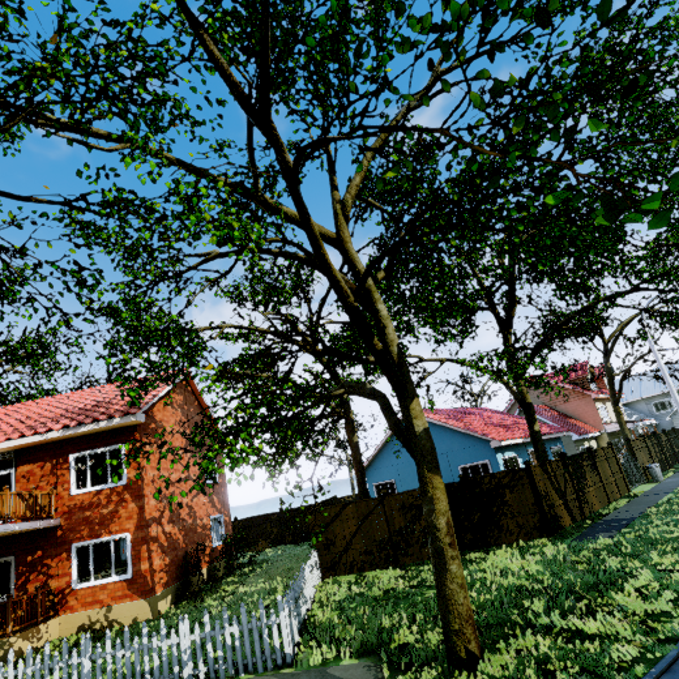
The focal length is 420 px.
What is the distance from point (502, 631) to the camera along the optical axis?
24.1ft

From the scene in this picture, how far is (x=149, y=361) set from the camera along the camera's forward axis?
8471 mm

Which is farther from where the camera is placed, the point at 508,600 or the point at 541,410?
the point at 541,410

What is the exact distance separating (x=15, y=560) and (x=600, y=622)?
1669 centimetres

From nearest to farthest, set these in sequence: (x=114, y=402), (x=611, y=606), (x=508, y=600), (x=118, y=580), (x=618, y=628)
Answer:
1. (x=618, y=628)
2. (x=611, y=606)
3. (x=508, y=600)
4. (x=118, y=580)
5. (x=114, y=402)

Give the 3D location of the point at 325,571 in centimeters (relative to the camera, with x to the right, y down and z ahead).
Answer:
(-51, 825, 1426)

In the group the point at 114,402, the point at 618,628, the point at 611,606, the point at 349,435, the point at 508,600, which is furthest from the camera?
the point at 349,435

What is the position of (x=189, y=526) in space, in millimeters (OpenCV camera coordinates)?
(-6371, 7980, 16929)

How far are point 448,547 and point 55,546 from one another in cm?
1348

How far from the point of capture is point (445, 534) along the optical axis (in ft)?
23.0

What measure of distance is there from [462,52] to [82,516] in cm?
1628

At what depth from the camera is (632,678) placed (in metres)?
5.31

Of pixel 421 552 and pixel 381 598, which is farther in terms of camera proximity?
pixel 421 552

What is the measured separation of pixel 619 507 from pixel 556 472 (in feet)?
14.2

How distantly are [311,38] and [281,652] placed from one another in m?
9.52

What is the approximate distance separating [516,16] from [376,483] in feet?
94.4

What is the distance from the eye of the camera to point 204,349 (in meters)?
14.0

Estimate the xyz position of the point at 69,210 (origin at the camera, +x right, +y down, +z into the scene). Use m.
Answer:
(-5.26, -2.47, 8.08)

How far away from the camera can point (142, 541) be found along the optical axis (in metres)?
13.2

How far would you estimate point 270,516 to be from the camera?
26.9m

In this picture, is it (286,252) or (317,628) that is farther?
(286,252)

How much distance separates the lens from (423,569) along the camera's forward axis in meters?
12.7

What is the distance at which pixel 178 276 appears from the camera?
1080cm
